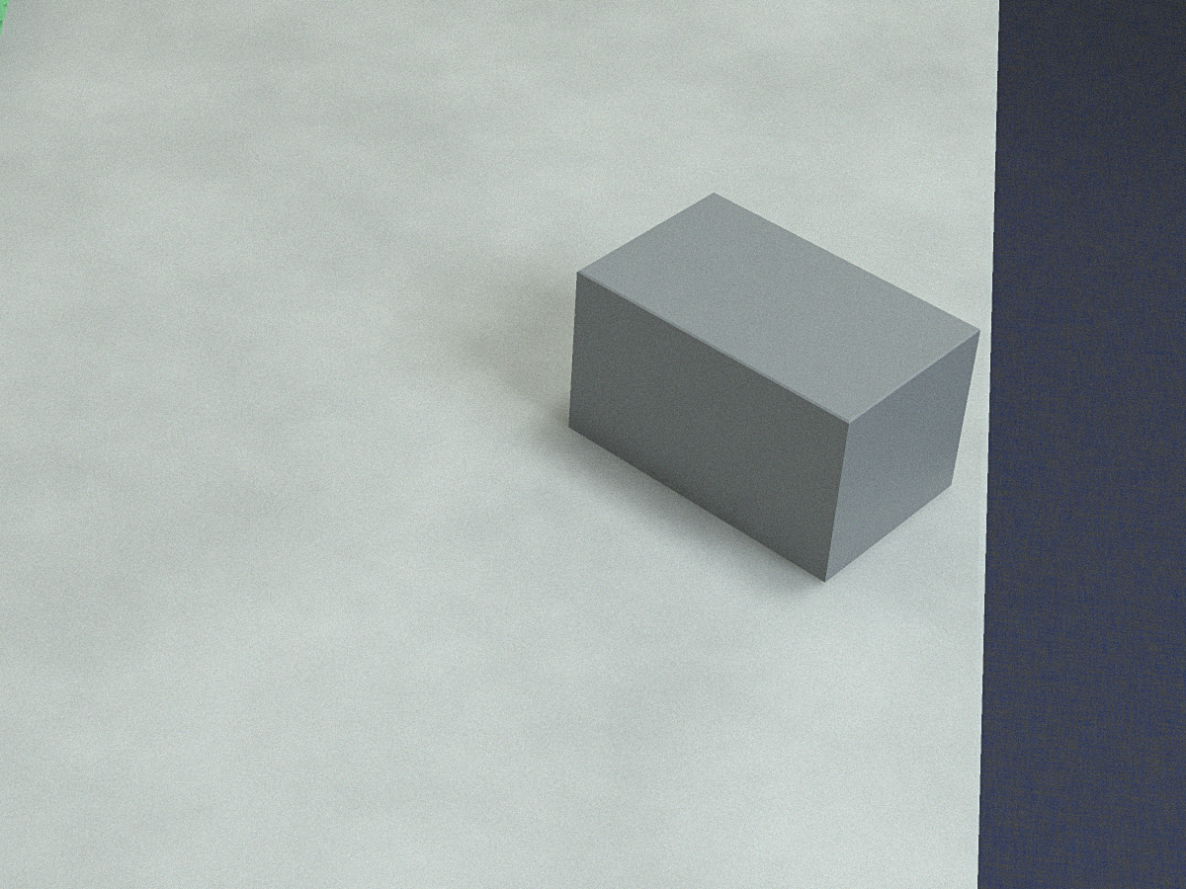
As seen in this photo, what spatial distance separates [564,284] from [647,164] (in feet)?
0.231

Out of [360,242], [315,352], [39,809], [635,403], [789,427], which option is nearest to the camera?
[39,809]

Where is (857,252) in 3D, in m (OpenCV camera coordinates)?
(0.077, -0.056, 0.676)

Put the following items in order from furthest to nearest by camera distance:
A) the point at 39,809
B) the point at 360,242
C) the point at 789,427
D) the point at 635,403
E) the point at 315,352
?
the point at 360,242, the point at 315,352, the point at 635,403, the point at 789,427, the point at 39,809

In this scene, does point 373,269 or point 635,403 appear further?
point 373,269

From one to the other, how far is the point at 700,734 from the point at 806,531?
2.51 inches

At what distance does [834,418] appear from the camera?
53.5 centimetres

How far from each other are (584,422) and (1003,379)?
1.414 metres

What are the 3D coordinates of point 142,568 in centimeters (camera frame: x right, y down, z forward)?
(-10.7, 3.0, 55.5)

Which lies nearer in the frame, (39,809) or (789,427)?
(39,809)

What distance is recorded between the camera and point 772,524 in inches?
22.30

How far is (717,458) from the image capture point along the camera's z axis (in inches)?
22.43

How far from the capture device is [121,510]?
1.875 feet

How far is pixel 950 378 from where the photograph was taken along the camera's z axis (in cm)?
56.3

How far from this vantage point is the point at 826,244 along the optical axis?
679 mm

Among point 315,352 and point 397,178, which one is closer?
point 315,352

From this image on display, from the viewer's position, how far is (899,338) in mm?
558

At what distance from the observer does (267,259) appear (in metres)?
0.659

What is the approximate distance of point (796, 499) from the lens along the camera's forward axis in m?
0.556

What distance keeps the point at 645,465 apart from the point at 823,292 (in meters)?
0.063

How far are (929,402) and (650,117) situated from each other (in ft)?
0.668

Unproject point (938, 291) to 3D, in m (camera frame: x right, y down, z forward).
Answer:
(0.098, -0.043, 0.663)

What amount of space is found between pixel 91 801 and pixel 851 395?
0.634ft
